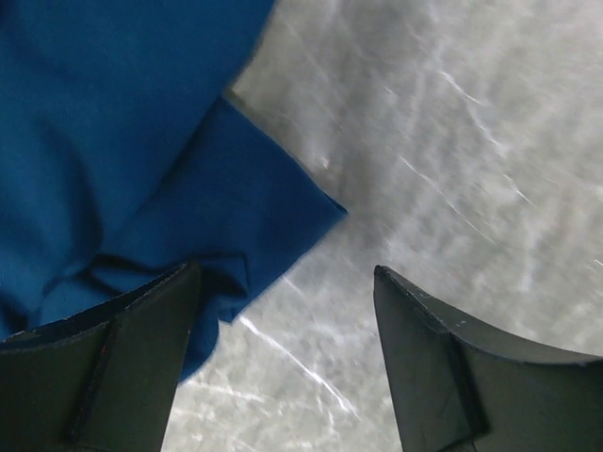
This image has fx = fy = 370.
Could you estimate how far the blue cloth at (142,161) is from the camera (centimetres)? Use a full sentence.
Along the camera's viewing axis, the blue cloth at (142,161) is 13.1 cm out.
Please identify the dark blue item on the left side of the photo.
It is a piece of folded fabric, which appears to be a garment.
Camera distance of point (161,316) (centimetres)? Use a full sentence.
The estimated depth of point (161,316) from the camera is 10.9 cm.
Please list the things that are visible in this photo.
The photo shows a blue piece of fabric, two dark gripper fingers and a grey surface with pale, marble-like veins.
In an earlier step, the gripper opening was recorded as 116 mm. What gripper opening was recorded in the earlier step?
116 mm
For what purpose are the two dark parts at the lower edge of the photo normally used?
Grasping and holding objects
